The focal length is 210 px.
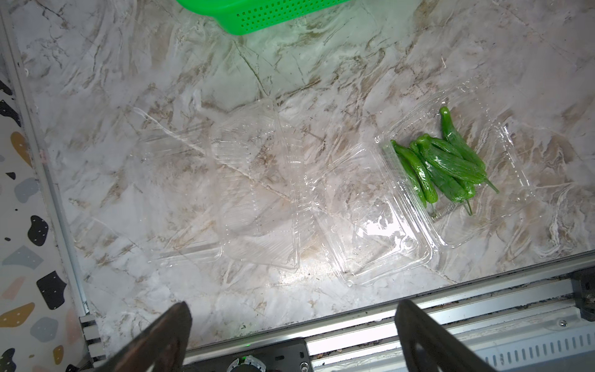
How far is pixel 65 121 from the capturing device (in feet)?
1.06

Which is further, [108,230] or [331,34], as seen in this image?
[108,230]

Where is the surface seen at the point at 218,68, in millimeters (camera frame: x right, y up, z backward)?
(-114, 174, -314)

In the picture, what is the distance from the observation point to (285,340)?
32.7 centimetres

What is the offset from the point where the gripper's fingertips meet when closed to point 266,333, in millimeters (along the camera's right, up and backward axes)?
(-44, -160, -238)

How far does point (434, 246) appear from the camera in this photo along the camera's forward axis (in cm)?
31.8

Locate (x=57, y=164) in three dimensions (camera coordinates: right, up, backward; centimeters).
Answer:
(-37.2, 4.1, -32.7)

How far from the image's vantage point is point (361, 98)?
12.26 inches

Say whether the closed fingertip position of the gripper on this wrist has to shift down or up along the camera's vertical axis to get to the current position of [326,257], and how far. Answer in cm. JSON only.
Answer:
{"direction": "down", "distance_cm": 4.3}

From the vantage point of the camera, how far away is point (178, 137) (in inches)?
12.60

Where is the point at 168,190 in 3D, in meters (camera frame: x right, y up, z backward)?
(-0.195, 0.002, -0.324)

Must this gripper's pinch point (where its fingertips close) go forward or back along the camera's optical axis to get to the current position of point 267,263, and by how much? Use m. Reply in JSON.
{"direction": "forward", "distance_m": 0.230}

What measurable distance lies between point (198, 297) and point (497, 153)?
0.50 metres

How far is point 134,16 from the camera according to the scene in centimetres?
31.4

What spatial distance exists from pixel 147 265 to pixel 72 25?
1.183 ft

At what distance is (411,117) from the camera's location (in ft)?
1.02

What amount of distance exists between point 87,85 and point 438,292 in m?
0.62

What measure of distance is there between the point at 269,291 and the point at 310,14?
15.60 inches

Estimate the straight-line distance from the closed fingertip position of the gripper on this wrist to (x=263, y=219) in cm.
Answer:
23.2

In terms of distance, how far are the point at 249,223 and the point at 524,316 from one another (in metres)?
0.44

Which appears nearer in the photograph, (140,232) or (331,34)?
(331,34)

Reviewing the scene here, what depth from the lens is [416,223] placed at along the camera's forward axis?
0.32 meters

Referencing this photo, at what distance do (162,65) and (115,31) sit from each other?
0.281 feet

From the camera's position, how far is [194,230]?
32.6cm
